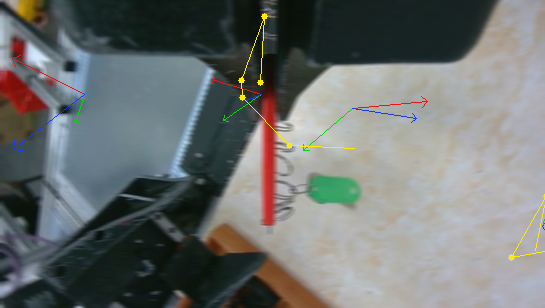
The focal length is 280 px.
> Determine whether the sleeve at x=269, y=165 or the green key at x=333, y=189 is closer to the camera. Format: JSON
{"value": "sleeve"}
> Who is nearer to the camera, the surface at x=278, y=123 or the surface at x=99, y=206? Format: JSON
{"value": "surface at x=278, y=123"}
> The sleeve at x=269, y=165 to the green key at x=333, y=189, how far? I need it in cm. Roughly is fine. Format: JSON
{"value_cm": 31}
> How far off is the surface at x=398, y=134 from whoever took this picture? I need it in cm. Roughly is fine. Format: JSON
{"value_cm": 37}
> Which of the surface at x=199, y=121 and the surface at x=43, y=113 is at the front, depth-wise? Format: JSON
{"value": "surface at x=199, y=121"}
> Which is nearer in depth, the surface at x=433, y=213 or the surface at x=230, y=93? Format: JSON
{"value": "surface at x=433, y=213"}
